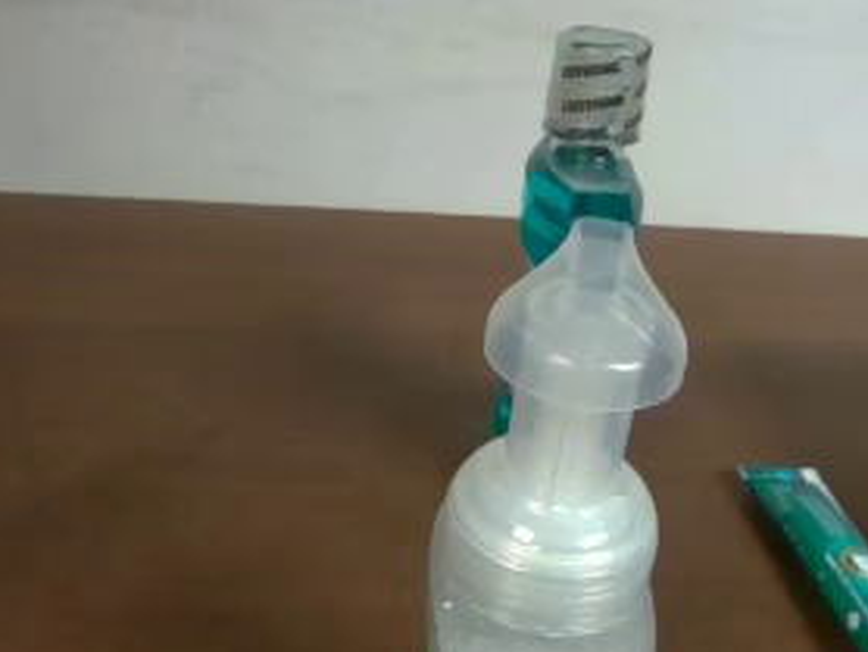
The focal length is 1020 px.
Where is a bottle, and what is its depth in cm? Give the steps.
Pixel: (541, 613)
Endpoints: (431, 548), (648, 573)
Apparent span = √((648 - 431)² + (573 - 548)²) = 218 px
Physical span ≈ 4.2 cm
Distance = focal length · physical span / apparent span = 1020 · 4.2 / 218 = 19.7 cm
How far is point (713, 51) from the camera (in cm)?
59.5
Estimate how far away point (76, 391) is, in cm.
43.3
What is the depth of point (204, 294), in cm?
51.8
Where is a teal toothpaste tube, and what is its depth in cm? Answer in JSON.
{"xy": [860, 594], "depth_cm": 34.4}
